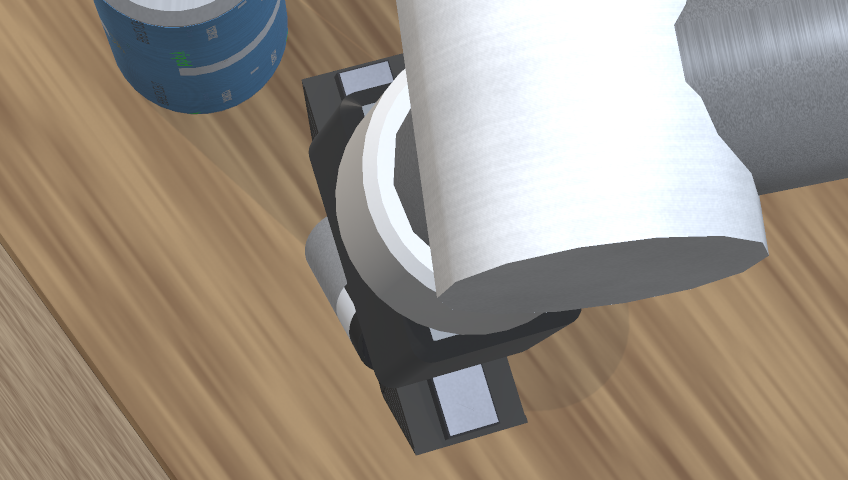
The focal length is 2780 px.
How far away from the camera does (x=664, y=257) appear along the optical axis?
1.897 ft

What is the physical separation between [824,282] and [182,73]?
247 mm

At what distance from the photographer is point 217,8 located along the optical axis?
2.983ft

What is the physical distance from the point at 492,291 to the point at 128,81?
454 millimetres

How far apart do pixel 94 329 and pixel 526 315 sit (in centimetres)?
36.2

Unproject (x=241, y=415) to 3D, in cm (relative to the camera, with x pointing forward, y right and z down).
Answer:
(100.2, -6.6, 6.3)

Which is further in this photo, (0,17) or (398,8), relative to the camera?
(0,17)

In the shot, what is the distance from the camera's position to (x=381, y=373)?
2.447ft

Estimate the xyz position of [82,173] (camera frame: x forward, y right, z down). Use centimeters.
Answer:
(102.0, -12.5, -2.4)

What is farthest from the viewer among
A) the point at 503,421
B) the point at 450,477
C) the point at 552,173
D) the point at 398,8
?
the point at 450,477

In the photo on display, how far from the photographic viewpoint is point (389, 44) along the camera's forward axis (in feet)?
3.385

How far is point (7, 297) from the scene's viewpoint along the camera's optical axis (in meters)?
1.962

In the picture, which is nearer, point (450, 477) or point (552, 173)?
point (552, 173)

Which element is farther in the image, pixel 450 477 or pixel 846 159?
pixel 450 477

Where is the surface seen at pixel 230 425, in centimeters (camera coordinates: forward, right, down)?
(100.1, -7.0, 6.7)

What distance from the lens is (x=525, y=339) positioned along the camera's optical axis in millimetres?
720

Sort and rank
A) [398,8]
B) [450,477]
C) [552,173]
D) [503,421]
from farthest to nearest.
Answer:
1. [450,477]
2. [503,421]
3. [398,8]
4. [552,173]

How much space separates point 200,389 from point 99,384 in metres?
0.958

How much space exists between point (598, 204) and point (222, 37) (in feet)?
1.296

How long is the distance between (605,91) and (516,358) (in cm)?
45.0

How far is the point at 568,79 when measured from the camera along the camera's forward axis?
56.3 centimetres

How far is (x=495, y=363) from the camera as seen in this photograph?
0.772m

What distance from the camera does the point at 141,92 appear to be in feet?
3.337
